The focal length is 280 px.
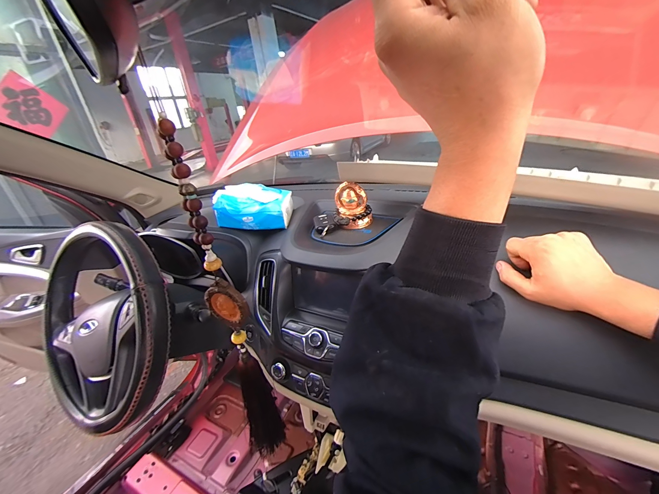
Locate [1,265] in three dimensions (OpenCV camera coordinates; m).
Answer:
(-1.209, 0.067, 1.044)

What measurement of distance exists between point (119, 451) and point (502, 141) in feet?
4.660

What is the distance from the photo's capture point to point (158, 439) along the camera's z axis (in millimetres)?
1016

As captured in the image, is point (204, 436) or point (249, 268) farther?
point (204, 436)

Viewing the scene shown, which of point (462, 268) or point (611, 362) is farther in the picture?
point (611, 362)

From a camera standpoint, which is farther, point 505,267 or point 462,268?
point 505,267

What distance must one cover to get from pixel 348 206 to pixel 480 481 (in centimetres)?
92.4

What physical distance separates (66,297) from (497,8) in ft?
2.588

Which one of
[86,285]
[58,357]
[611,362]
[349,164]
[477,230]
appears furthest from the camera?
[86,285]

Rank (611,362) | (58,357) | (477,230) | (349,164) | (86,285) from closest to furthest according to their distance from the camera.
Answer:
1. (477,230)
2. (611,362)
3. (349,164)
4. (58,357)
5. (86,285)

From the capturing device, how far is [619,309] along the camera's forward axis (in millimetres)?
330

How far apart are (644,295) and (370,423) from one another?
35.5 cm

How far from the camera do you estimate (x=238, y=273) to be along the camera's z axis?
0.608m

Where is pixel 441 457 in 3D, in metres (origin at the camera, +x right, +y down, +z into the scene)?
(0.080, 0.149, 0.201)

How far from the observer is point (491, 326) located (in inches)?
7.48

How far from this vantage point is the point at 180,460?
101.4 centimetres

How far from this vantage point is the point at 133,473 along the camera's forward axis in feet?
2.867

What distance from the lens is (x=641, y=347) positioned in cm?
34.8

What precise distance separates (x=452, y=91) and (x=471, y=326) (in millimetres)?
142

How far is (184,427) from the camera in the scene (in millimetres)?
1076

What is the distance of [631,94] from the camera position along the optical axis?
1.366ft

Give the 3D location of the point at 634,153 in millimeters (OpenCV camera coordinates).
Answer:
(490, -150, 455)

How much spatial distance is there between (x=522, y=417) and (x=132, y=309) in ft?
2.046
